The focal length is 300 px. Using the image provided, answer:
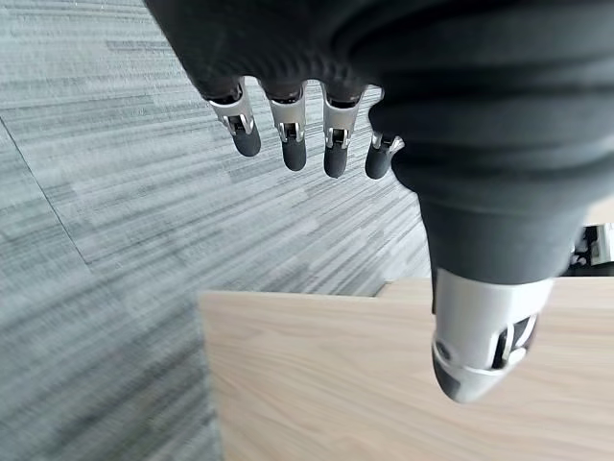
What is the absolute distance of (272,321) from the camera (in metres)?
0.458

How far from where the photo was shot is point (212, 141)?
2.458 ft

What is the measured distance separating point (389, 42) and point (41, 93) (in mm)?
721

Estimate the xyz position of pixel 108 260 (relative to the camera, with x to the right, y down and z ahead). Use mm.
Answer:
(-390, 26, 572)

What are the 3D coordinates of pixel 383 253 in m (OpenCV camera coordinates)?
(0.286, 0.023, 1.235)

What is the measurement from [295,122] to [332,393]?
13.55 inches

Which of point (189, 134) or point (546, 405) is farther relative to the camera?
point (189, 134)

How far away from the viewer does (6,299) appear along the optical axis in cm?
46.9

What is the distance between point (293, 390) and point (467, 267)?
0.438m

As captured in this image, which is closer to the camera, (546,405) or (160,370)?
(546,405)

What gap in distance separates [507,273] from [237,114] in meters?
0.127

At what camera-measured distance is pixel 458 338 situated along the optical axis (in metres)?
0.080

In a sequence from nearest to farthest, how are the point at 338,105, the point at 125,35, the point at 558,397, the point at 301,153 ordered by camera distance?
the point at 338,105 < the point at 301,153 < the point at 558,397 < the point at 125,35

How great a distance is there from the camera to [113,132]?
0.600m

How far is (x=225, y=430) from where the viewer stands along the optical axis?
2.057 feet

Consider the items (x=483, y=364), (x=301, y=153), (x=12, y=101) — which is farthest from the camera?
(x=12, y=101)

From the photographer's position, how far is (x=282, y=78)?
82 mm

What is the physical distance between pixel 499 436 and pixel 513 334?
0.252 m

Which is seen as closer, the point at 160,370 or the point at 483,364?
the point at 483,364

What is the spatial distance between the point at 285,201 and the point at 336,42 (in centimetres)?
84.9

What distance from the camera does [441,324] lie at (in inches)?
3.28

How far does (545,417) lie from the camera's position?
22.9cm

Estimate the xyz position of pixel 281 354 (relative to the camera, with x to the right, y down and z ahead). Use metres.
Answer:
(-0.049, 0.163, 0.454)
